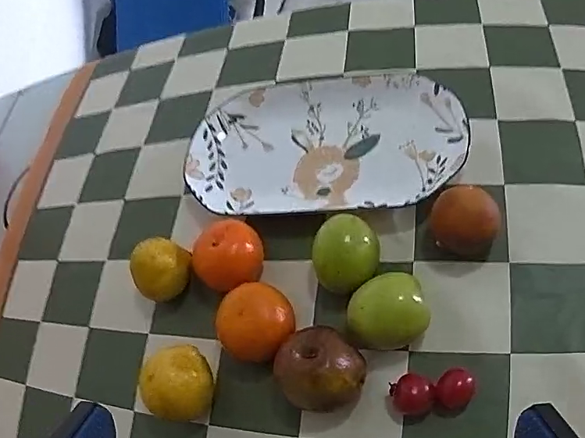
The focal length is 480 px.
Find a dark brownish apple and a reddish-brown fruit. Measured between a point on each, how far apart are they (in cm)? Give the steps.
Dark brownish apple: at (319, 368), depth ≈ 32.5 cm
Reddish-brown fruit: at (464, 219), depth ≈ 34.3 cm
Gap across the image ≈ 14.9 cm
Depth gap = 34.3 − 32.5 = 1.8 cm
Total distance = √(gap across the image² + depth gap²) = √(14.9² + 1.8²) = 15.0 cm
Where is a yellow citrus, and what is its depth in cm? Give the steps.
Location: (159, 268)
Opposite edges: (160, 236), (160, 303)
Span in pixels = 303 − 236 = 67 px
Physical span ≈ 5.9 cm
Distance from the camera = focal length × physical span / span in pixels = 480 × 5.9 / 67 = 42.3 cm
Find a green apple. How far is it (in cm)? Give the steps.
Location: (345, 252)
Opposite edges: (315, 274), (374, 230)
Span in pixels = √((374 − 315)² + (274 − 230)²) = 74 px
Physical span ≈ 5.6 cm
Distance from the camera = focal length × physical span / span in pixels = 480 × 5.6 / 74 = 36.3 cm
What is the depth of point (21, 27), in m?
0.851
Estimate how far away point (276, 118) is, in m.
0.485
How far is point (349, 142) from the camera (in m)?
0.450
